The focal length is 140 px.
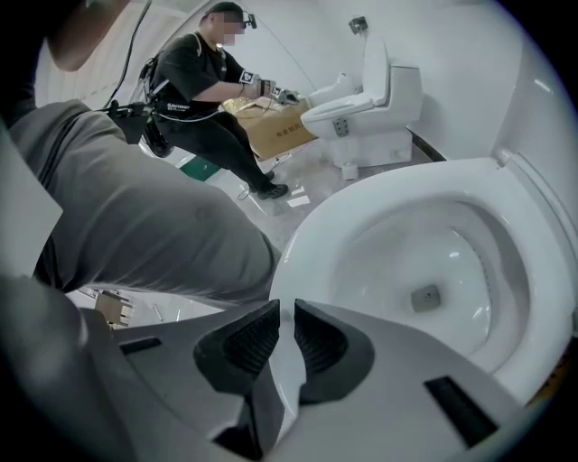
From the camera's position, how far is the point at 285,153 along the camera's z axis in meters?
1.420

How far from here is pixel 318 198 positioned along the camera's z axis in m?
0.841

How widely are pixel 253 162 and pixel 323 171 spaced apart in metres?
0.522

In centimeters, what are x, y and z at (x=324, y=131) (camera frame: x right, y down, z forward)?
(20.7, -57.3, 66.0)

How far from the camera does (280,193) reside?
0.994 meters

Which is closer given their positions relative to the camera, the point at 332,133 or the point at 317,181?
the point at 332,133

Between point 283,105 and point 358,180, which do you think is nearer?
point 358,180

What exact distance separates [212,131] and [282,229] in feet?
2.368

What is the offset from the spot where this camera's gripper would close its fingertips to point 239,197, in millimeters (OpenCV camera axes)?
(-479, -400, 1194)

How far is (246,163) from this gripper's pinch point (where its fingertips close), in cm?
93.2

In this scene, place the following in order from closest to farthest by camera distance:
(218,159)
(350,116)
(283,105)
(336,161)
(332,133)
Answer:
(350,116)
(332,133)
(218,159)
(336,161)
(283,105)

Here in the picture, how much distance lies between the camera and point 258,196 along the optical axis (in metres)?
1.089

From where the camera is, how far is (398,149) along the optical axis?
66.1 centimetres

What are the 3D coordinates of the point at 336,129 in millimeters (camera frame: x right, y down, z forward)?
(247, -528, 585)

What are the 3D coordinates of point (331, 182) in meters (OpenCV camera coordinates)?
(0.294, -0.332, 0.870)

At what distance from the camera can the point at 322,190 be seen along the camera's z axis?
0.864 meters

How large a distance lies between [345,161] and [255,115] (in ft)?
3.591

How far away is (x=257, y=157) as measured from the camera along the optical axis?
1.565m

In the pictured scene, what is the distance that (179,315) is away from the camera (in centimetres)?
75.6

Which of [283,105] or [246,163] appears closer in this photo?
[246,163]

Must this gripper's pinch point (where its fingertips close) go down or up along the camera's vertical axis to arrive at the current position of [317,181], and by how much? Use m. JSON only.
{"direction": "up", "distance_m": 0.413}

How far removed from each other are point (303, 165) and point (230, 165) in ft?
2.047

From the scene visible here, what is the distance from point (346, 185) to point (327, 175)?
7.59 inches

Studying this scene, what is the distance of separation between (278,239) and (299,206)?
261 mm

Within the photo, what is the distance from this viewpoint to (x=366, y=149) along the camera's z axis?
71.8 centimetres

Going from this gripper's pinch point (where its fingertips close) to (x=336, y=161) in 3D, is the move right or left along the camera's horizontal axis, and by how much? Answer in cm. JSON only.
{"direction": "right", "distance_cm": 34.8}

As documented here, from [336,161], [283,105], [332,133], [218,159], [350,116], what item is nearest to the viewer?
[350,116]
